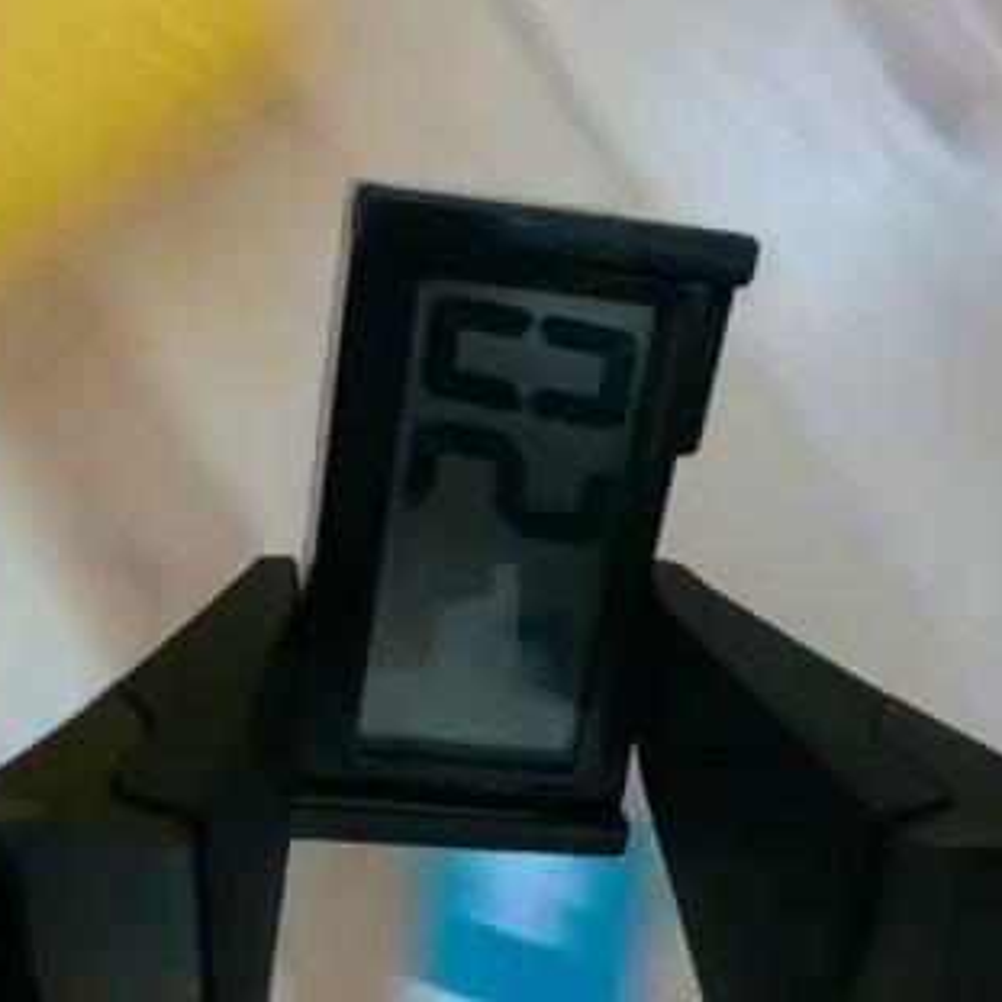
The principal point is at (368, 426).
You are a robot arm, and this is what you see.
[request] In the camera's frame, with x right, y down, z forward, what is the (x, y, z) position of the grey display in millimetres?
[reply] (14, -6, 89)
